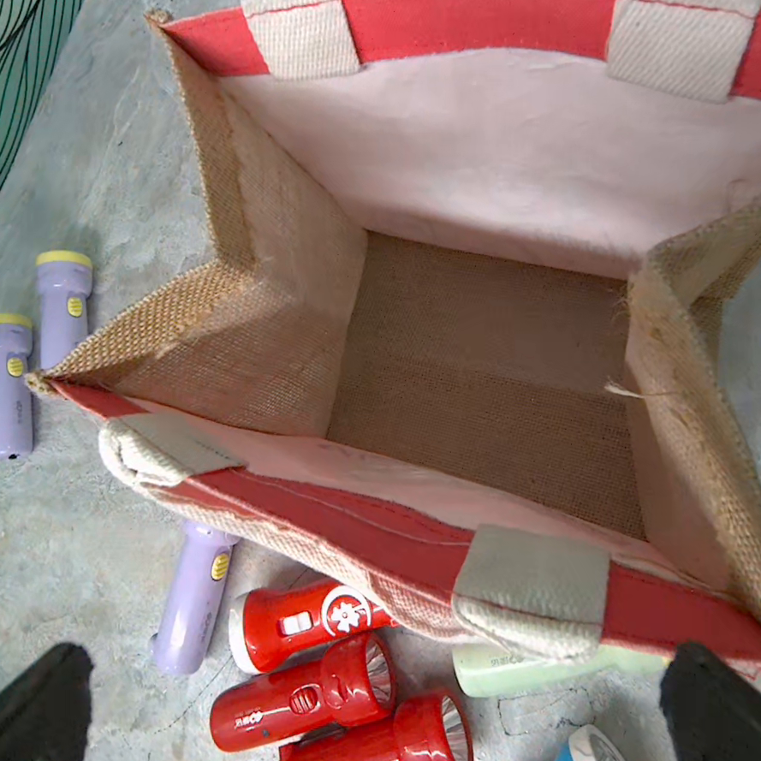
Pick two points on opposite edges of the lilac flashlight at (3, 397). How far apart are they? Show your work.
Actual span ≈ 12.6 cm
Opposite edges: (3, 313), (3, 459)
Span in pixels = 459 − 313 = 146 px
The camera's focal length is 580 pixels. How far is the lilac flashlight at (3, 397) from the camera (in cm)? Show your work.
Depth = focal length × actual span / span in pixels = 580 × 12.6 / 146 = 50.1 cm
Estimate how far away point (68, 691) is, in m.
0.094
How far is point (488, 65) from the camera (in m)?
0.220
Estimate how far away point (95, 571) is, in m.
0.463
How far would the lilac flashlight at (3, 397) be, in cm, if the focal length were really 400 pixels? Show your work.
Depth = focal length × actual span / span in pixels = 400 × 12.6 / 146 = 34.5 cm
